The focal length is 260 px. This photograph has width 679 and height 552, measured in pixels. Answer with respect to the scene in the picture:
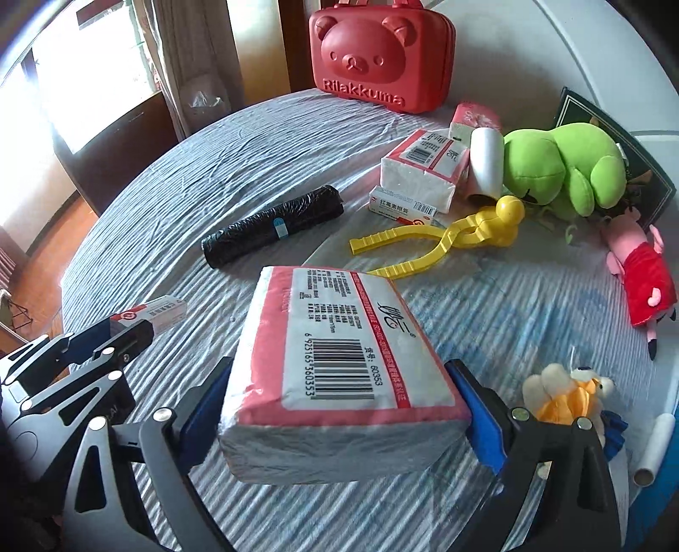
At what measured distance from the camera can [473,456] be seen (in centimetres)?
15.2

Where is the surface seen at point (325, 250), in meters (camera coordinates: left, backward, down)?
(0.014, -0.253, -0.036)

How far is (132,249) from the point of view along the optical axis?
0.281 meters

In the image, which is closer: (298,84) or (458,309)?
(458,309)

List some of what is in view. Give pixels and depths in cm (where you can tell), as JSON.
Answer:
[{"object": "small plush", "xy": [569, 395]}, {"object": "pink plush", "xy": [641, 272]}, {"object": "smaller tissue pack", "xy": [425, 170], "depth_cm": 23.9}, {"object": "red bear case", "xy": [382, 55]}, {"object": "green plush", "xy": [560, 170]}]

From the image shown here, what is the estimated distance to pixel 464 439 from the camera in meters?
0.161

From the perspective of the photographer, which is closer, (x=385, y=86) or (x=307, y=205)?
(x=307, y=205)

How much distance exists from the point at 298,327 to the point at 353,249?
0.511ft

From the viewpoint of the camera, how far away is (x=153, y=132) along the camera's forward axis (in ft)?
3.270

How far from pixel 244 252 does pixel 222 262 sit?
0.025 m

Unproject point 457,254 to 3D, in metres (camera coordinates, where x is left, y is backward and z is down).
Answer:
(-0.120, -0.247, -0.034)

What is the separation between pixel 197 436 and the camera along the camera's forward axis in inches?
2.66

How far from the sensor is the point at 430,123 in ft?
1.332

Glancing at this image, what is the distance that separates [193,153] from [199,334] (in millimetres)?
388

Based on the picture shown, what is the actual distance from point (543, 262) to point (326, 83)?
1.768ft

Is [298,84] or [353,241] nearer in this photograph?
[353,241]

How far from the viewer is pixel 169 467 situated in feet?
0.155

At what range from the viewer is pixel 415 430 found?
0.074 meters
